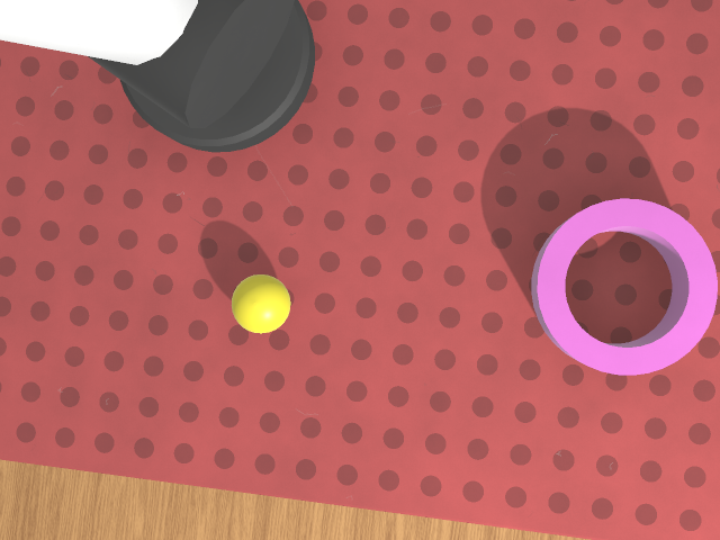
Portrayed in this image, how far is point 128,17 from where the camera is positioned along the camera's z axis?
1.446ft

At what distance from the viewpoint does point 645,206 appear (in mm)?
618

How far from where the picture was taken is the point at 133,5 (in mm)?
439

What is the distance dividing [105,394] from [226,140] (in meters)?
0.200

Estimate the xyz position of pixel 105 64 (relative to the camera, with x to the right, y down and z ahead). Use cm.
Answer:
(-14.1, -11.4, 54.8)

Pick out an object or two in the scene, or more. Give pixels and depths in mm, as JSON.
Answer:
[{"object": "ball", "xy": [261, 304], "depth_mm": 648}]

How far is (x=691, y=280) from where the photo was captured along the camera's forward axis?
2.016 feet

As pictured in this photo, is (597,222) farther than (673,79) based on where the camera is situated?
No

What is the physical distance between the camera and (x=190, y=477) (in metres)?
0.690

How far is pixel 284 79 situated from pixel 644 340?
29.2cm

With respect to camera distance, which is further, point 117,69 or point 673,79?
point 673,79

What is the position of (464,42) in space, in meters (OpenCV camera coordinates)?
(0.072, -0.157, 0.680)

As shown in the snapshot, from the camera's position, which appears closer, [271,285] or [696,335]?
[696,335]

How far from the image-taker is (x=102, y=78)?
703 millimetres

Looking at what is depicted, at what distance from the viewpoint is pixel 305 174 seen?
688 millimetres

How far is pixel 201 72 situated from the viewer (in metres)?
0.514

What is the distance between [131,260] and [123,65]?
0.654 ft

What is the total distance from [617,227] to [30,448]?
1.416 ft
